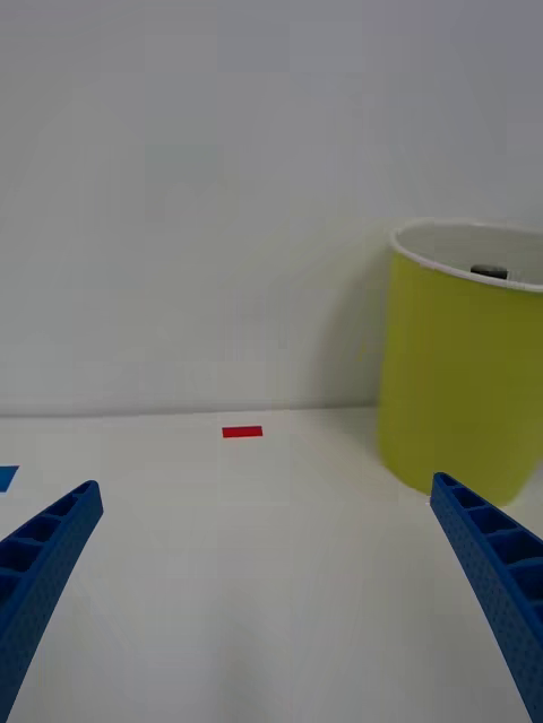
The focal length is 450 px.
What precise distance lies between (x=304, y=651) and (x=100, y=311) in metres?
0.351

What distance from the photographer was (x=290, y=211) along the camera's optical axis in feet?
1.393

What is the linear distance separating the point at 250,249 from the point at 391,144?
0.163 m

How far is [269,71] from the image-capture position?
0.366 metres

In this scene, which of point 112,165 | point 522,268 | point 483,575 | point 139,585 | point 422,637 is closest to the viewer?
point 483,575

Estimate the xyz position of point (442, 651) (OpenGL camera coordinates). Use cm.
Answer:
(12.0, -20.0, -30.5)

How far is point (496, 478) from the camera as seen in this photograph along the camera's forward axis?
15.84 inches

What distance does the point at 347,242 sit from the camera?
0.451 metres

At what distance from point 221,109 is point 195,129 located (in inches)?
1.09

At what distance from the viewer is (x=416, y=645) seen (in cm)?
30.7

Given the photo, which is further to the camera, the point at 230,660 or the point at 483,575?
the point at 230,660

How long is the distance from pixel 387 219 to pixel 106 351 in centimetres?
32.3

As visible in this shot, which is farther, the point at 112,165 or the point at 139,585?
the point at 112,165

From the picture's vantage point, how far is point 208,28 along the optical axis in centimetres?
34.6

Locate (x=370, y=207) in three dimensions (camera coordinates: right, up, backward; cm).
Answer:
(9.9, 15.4, -43.6)

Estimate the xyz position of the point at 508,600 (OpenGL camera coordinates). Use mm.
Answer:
(51, -50, -94)

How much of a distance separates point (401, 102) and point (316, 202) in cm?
11.2

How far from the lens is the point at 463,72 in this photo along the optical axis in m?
0.390

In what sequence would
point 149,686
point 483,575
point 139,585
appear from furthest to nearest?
1. point 139,585
2. point 149,686
3. point 483,575

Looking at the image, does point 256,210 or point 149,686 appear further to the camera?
point 256,210

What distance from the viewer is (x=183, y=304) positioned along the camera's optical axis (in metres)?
0.460

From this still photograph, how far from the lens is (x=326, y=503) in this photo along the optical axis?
16.51 inches

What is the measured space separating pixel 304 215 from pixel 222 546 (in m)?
0.311
